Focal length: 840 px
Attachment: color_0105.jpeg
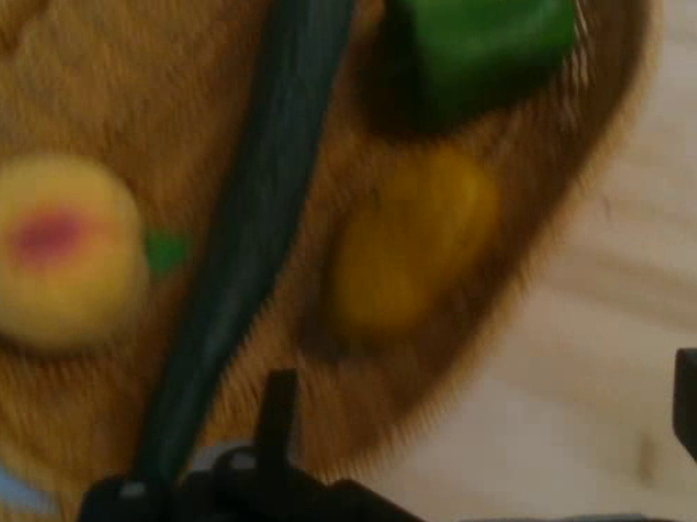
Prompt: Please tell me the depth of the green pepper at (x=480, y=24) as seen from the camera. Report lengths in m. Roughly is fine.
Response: 0.37

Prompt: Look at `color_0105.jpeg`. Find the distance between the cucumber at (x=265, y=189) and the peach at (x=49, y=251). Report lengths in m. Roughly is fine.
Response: 0.09

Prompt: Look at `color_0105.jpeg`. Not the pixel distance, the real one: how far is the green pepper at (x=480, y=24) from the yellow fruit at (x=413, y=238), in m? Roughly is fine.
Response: 0.10

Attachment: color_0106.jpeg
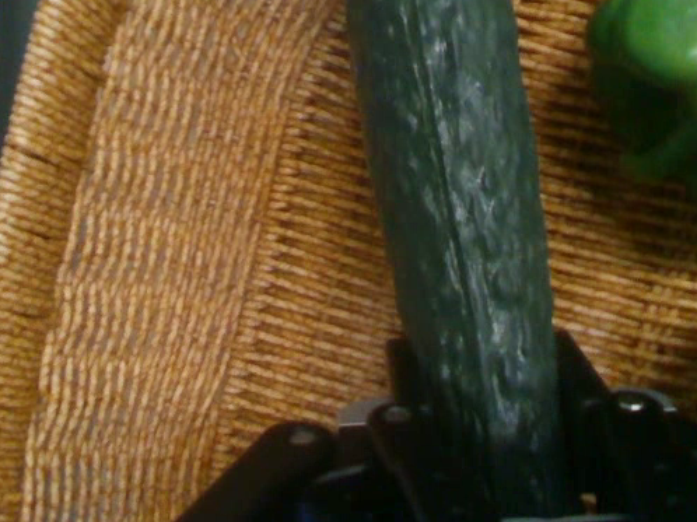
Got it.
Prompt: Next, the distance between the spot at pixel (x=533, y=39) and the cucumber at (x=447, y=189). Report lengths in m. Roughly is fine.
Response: 0.11

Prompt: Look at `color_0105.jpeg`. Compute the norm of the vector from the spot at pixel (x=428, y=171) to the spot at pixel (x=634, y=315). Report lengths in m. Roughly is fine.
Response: 0.12

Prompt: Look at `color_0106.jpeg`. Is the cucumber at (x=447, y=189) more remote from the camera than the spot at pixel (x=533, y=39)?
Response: no

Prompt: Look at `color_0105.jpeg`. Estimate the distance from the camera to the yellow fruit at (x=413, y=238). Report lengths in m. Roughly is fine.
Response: 0.34

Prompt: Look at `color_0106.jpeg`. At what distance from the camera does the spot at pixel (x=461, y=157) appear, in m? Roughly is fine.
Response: 0.15

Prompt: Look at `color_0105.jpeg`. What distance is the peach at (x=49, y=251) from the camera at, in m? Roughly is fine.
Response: 0.35

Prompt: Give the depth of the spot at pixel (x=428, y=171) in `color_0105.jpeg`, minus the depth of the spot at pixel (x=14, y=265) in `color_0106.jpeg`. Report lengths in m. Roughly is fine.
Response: 0.13

